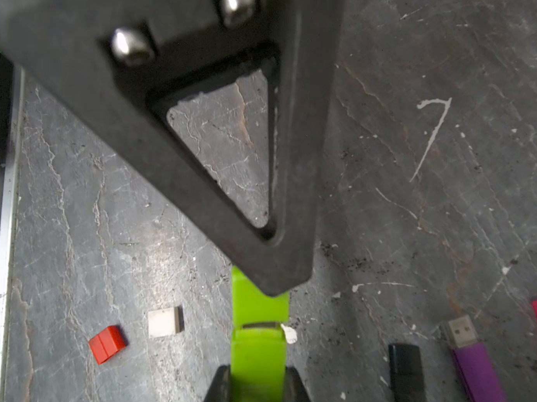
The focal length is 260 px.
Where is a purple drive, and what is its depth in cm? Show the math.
Location: (475, 370)
Edges: (457, 372), (489, 358)
Span in the image = √((489 - 457)² + (372 - 358)²) = 35 px
Physical span ≈ 1.9 cm
Depth = focal length × physical span / span in the image = 260 × 1.9 / 35 = 14.1 cm
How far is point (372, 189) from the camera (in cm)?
18.3
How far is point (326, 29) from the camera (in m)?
0.05
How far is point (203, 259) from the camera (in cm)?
18.1
